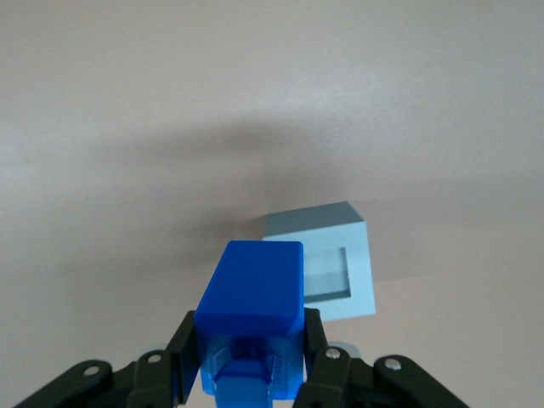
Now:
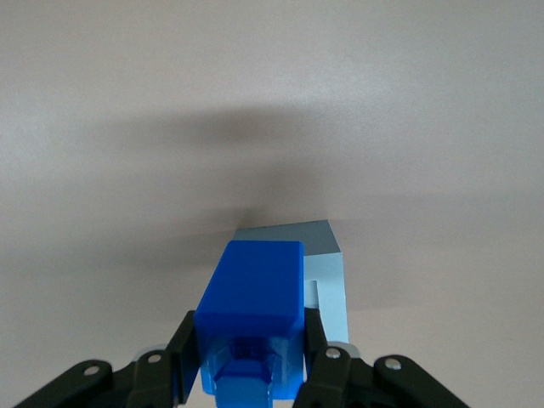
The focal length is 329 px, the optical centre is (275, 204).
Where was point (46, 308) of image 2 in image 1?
[96, 296]
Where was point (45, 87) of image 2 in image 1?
[96, 98]
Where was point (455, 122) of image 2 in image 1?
[454, 111]
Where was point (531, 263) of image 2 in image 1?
[530, 234]
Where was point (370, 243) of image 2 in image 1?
[385, 222]
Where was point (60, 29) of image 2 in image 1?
[110, 47]
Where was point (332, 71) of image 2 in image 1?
[345, 72]
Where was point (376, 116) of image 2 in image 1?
[384, 109]
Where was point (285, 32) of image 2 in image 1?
[303, 41]
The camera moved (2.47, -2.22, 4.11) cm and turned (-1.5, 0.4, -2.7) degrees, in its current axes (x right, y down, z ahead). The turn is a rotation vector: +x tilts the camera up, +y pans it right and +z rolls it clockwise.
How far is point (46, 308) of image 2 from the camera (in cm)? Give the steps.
Match in image 1: (96, 296)
Lens distortion: small
With the camera's turn undone = (96, 296) rotated by (1.5, -0.4, 2.7) degrees = (90, 279)
Shift in x = 90 − 46 = 44 px
Pixels from centre = 90 − 275 = -185 px
Depth = (focal length × move right − pixels from centre × move ahead) ÷ shift = (329 × 2.47 − (-185) × 4.11) ÷ 44 = (812.63 − (-760.35)) ÷ 44 = 1572.98 ÷ 44 = 35.7 cm
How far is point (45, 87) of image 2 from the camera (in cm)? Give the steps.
Match in image 1: (96, 98)
Lens distortion: small
With the camera's turn undone = (96, 98) rotated by (1.5, -0.4, 2.7) degrees = (97, 79)
Shift in x = 97 − 45 = 52 px
Pixels from centre = 97 − 275 = -178 px
Depth = (focal length × move right − pixels from centre × move ahead) ÷ shift = (329 × 2.47 − (-178) × 4.11) ÷ 52 = (812.63 − (-731.58)) ÷ 52 = 1544.21 ÷ 52 = 29.7 cm
